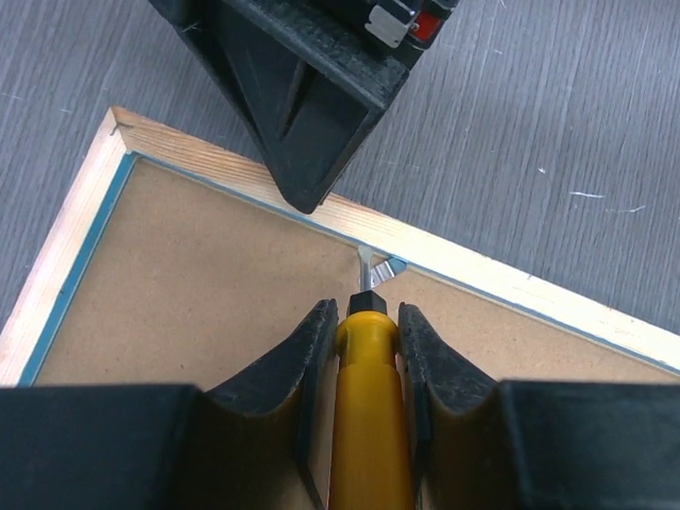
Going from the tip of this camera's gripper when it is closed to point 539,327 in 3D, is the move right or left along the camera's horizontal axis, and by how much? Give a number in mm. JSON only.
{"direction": "right", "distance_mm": 81}

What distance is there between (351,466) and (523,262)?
156 millimetres

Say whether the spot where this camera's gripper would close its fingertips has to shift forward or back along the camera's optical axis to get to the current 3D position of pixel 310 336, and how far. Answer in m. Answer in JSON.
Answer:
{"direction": "back", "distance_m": 0.036}

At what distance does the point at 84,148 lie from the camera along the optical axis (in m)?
0.219

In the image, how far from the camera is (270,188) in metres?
0.197

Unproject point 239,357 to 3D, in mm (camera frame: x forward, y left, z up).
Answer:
(201, 43, -44)

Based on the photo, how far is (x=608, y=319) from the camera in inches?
7.47

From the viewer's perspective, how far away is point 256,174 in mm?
197

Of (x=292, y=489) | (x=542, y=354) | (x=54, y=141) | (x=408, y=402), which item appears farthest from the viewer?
(x=54, y=141)

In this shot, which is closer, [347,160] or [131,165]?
[347,160]

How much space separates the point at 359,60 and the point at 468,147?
11.7 cm

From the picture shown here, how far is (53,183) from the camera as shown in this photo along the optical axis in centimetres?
21.8

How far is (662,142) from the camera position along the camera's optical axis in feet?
0.709

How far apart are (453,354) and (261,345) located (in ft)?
0.395

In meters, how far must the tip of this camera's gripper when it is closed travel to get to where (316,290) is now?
0.057

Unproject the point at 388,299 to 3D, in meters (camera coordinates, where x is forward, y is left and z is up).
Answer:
(0.202, -0.022, -0.020)

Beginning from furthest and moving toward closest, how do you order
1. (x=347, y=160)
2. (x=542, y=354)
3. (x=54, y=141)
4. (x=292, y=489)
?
(x=54, y=141)
(x=542, y=354)
(x=347, y=160)
(x=292, y=489)

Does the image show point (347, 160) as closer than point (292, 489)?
No

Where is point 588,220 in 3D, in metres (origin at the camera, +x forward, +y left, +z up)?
(0.214, -0.120, 0.017)

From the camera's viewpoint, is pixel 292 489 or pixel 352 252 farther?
pixel 352 252

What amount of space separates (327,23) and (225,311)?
0.129 m

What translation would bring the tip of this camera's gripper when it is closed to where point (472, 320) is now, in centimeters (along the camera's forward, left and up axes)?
(5.2, -5.1, -1.0)

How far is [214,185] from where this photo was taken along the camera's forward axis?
0.205 metres

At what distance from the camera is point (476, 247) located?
8.39 inches

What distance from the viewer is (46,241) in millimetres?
196

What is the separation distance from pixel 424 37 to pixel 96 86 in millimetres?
172

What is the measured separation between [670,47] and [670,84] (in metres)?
0.020
